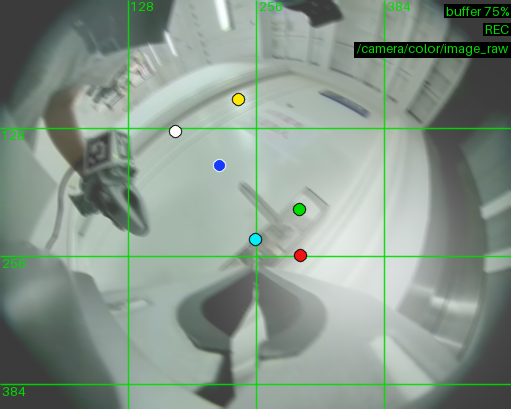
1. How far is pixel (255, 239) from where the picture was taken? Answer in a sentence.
The depth is 24.6 centimetres.
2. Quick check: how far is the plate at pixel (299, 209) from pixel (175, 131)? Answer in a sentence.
It's about 62.9 centimetres.
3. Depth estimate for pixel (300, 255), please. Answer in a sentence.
I'd say 21.2 centimetres.
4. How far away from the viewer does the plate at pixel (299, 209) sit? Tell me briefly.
Looks like 25.9 centimetres.
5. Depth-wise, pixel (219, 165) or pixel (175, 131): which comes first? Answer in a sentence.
The nearer one is pixel (219, 165).
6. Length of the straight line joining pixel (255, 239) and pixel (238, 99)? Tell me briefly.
approx 65.3 centimetres
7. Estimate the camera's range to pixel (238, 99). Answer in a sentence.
Its depth is about 49.0 centimetres.
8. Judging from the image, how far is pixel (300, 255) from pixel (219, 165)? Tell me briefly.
approx 31.0 centimetres
